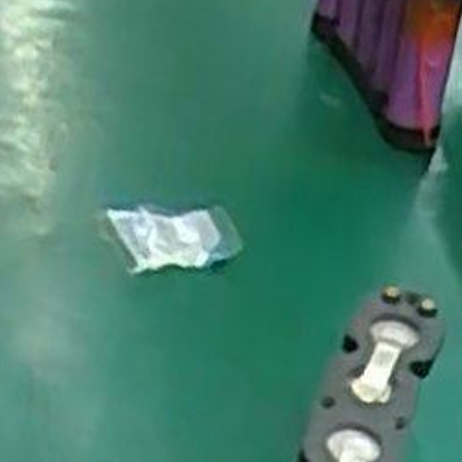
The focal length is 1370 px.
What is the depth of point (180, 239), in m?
0.496
